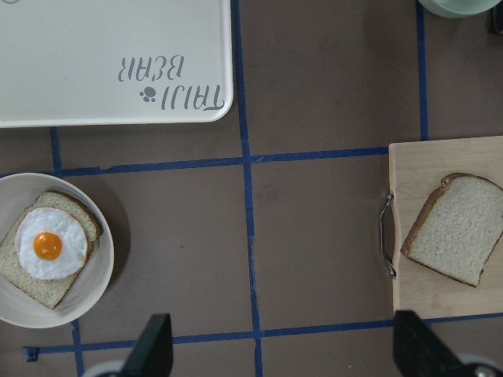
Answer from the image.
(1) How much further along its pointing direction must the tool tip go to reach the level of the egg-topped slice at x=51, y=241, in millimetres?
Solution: 287 millimetres
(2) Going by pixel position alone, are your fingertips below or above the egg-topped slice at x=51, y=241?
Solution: Below
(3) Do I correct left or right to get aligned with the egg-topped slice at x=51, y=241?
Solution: Left
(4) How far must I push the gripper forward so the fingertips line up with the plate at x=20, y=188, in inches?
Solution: 12.0 inches
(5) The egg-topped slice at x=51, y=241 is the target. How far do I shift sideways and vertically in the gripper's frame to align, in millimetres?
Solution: Left by 262 millimetres / down by 40 millimetres
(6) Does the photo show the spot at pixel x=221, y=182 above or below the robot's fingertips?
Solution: Above
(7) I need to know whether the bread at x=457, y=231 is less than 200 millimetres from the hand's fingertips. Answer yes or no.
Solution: No
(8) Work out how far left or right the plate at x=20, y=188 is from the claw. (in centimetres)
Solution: Left by 30.7 centimetres
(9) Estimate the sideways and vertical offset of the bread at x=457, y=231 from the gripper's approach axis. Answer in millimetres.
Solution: Right by 247 millimetres / down by 31 millimetres
